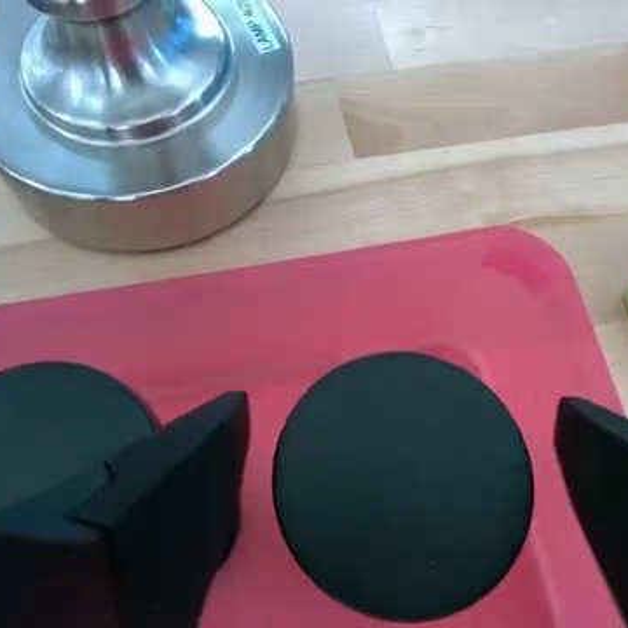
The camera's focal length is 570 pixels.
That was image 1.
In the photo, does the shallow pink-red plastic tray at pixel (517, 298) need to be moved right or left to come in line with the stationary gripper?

Left

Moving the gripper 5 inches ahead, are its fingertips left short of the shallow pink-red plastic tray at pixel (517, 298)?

Nope

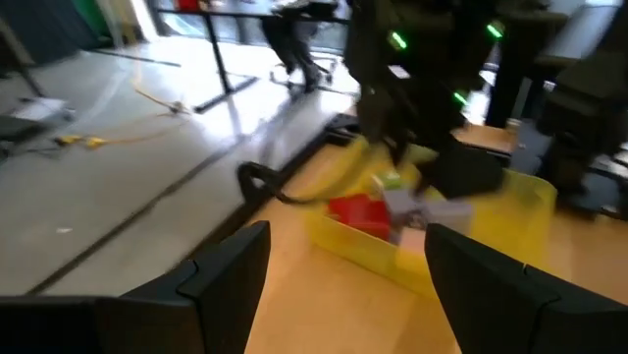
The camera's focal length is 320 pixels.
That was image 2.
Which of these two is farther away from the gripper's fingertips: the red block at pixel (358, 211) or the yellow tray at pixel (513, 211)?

The yellow tray

